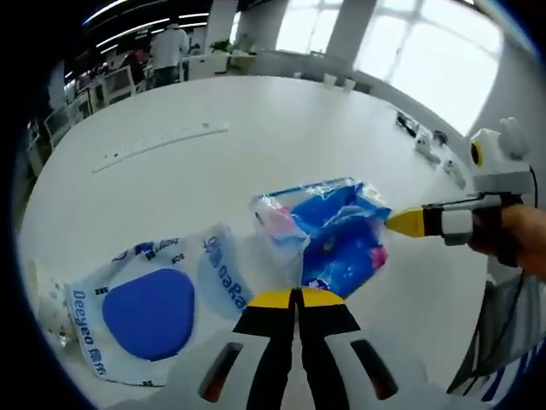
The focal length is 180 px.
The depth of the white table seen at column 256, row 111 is 38.4 cm.
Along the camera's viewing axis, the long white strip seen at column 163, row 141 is 25.2 cm out.
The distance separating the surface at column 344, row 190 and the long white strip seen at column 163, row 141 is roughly 31.5 cm.
